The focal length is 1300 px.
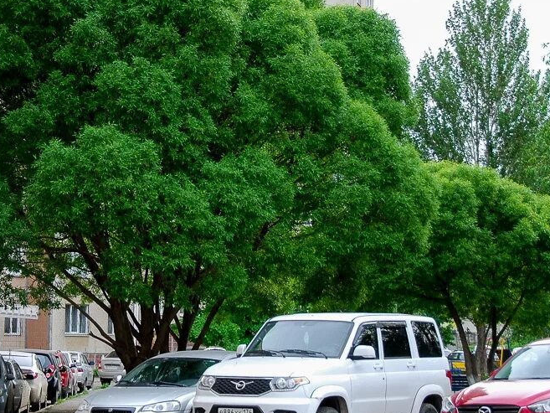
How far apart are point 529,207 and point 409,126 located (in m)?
18.0

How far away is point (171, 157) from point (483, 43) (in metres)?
53.8

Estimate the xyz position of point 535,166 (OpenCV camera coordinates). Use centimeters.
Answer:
(1080, -167, 5446)

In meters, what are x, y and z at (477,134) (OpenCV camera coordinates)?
(11.55, -4.11, 74.69)

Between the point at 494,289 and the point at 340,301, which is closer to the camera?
the point at 340,301

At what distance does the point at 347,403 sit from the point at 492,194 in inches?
1239

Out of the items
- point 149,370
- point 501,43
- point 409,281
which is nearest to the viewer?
point 149,370

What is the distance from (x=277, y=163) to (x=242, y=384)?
10.4 m

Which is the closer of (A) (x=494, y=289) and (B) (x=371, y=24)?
(B) (x=371, y=24)

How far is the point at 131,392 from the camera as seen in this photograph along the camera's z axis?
20.2 m

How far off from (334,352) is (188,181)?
6.86 m

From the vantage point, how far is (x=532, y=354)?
1759cm

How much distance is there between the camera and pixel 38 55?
2534cm

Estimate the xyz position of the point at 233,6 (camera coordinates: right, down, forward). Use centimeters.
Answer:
(-80, -389, 2531)

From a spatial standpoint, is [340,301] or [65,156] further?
[340,301]

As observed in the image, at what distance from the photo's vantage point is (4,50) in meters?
24.8

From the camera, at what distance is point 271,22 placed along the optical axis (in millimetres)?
26304

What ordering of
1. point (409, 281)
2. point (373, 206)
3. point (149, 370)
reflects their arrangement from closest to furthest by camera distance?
point (149, 370) < point (373, 206) < point (409, 281)

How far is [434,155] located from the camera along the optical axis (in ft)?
245

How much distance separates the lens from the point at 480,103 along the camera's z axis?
74.7 meters

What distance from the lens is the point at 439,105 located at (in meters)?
74.7

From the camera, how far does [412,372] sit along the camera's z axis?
1920 centimetres

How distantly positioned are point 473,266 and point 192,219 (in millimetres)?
25225
